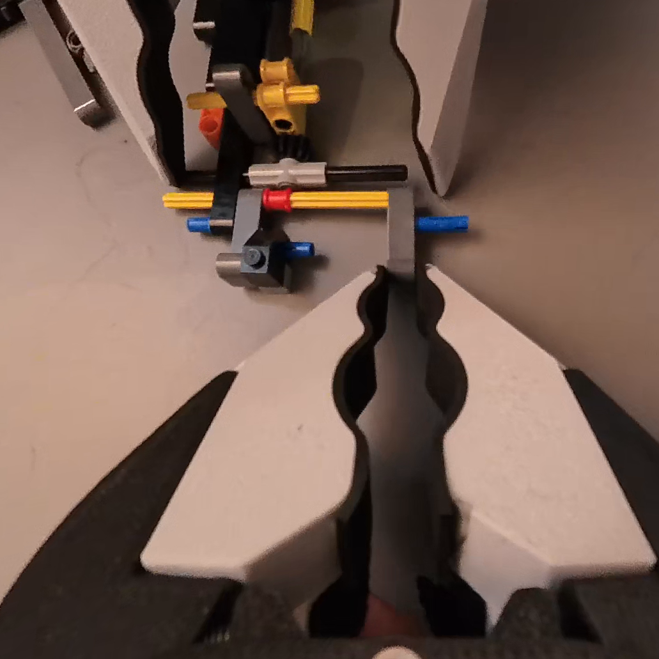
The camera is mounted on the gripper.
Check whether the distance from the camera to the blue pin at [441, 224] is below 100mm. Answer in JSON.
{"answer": false}

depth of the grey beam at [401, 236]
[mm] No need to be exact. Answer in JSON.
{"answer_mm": 147}

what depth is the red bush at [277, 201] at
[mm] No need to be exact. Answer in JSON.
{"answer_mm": 158}

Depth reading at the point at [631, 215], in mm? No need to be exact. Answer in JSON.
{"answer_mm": 147}

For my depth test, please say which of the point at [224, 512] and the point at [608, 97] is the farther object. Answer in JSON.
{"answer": "point at [608, 97]"}

